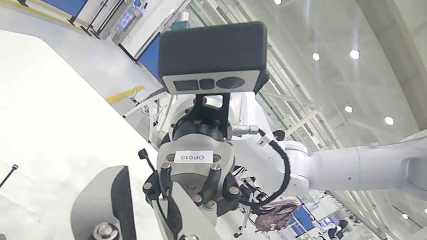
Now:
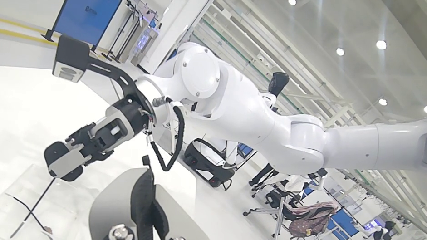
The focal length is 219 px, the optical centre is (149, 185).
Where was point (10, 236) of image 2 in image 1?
out of view
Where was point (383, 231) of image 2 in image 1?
[337, 228]
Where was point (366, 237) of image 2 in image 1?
[321, 233]
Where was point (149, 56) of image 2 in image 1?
[132, 36]
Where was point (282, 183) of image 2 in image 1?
[252, 179]
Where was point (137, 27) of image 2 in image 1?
[121, 3]
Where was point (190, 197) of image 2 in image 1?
hidden
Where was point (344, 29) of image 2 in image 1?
[323, 34]
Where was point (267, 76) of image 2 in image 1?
hidden
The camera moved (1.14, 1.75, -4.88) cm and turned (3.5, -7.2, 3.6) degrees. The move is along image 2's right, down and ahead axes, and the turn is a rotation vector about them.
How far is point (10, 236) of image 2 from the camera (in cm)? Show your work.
Match in image 1: out of view, so can't triangulate
Depth by eye: about 24.0 cm
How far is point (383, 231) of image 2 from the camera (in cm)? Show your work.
Match in image 1: (337, 228)
Lens distortion: too large to triangulate
Depth by eye: about 365.5 cm
